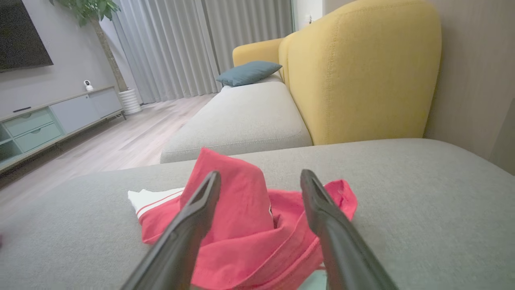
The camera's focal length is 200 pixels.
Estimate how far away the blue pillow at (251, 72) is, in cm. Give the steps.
Actual span: about 53.3 cm
Endpoints: (221, 82), (277, 64)
Span in the image = sqrt((277 - 221)^2 + (82 - 64)^2) = 59 px
Depth = focal length * actual span / span in the image = 200 * 53.3 / 59 = 180.7 cm
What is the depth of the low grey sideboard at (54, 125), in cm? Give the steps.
Actual span: about 36.4 cm
Endpoints: (44, 105), (62, 140)
Span in the image = sqrt((62 - 44)^2 + (140 - 105)^2) = 39 px
Depth = focal length * actual span / span in the image = 200 * 36.4 / 39 = 186.7 cm
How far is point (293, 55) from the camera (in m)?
1.137
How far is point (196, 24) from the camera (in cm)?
325.3
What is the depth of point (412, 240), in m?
0.230
